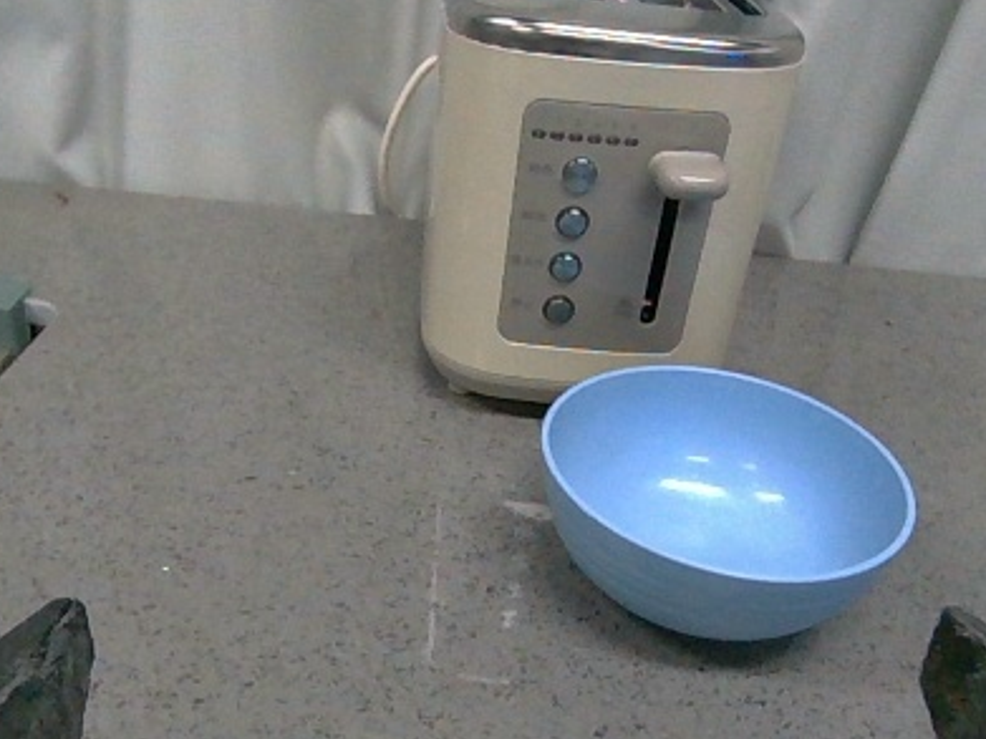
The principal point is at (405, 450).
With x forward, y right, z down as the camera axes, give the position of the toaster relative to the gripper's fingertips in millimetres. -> (300, 74, -166)
